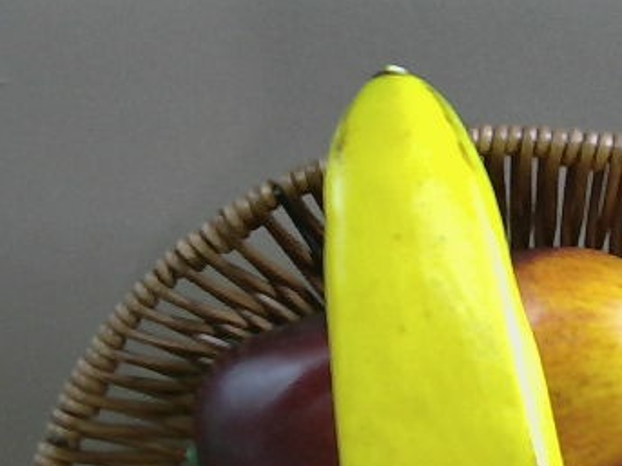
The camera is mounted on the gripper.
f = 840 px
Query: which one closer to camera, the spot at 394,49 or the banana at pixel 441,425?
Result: the banana at pixel 441,425
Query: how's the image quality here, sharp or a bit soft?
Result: a bit soft and grainy
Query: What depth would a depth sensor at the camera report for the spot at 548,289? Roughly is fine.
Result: 18 centimetres
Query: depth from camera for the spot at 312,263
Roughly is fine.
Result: 21 centimetres
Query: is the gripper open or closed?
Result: you can't tell, since no gripper is visible in the photo.
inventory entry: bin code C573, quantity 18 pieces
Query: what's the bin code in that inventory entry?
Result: the bin code is C573.
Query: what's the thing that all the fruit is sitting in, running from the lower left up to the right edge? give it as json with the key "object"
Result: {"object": "wicker basket"}
